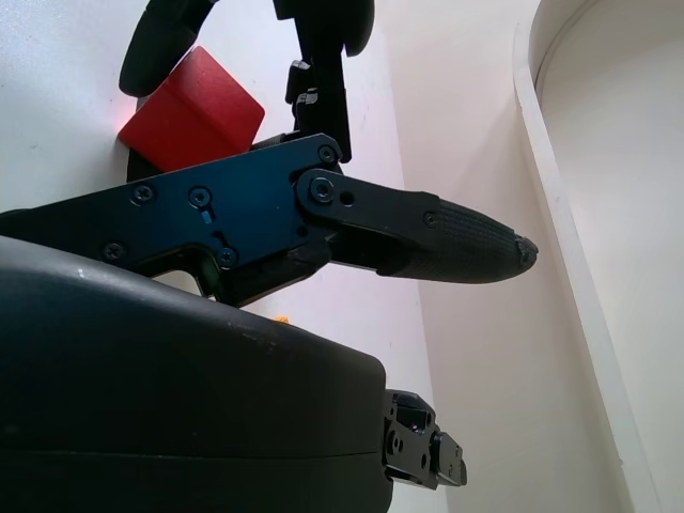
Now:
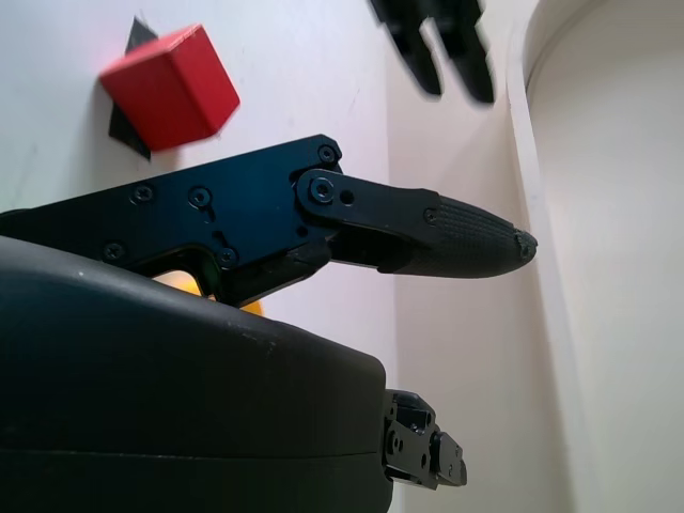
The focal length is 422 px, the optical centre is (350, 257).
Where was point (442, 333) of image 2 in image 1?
[472, 347]
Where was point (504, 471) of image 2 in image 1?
[551, 488]
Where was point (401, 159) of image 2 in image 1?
[413, 171]
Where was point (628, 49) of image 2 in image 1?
[638, 40]
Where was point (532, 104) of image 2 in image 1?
[543, 105]
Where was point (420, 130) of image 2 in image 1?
[431, 140]
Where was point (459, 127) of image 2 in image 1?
[470, 134]
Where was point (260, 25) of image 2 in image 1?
[267, 51]
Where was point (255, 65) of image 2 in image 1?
[266, 92]
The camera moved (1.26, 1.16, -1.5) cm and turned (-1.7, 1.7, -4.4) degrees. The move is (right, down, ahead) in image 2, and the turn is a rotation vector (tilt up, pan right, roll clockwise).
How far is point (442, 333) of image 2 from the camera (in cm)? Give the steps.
In image 1: (472, 347)
Lens distortion: small
Corrected for the turn = (472, 347) rotated by (1.7, -1.7, 4.4) degrees = (451, 342)
Parallax in x = 451 − 442 = 9 px, too small to triangulate
Depth ≈ 73.3 cm
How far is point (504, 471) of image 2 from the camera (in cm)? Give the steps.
In image 1: (551, 488)
Lens distortion: small
Corrected for the turn = (551, 488) rotated by (1.7, -1.7, 4.4) degrees = (516, 483)
Parallax in x = 516 − 504 = 12 px
Pixels from centre = 516 − 350 = 166 px
Depth = (focal length × move right − pixels from centre × move ahead) ÷ parallax = (422 × 1.26 − 166 × (-1.5)) ÷ 12 = (531.72 − (-249)) ÷ 12 = 780.72 ÷ 12 = 65.1 cm
